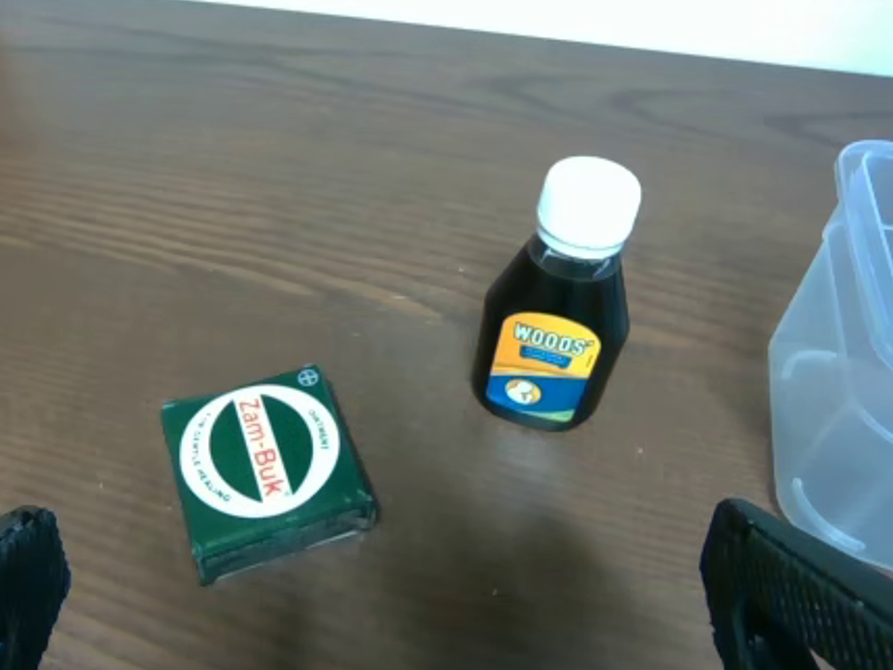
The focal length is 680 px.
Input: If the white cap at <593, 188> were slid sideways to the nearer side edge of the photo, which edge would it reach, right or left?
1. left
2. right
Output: 2. right
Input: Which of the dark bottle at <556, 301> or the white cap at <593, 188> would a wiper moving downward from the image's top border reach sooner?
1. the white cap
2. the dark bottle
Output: 1. the white cap
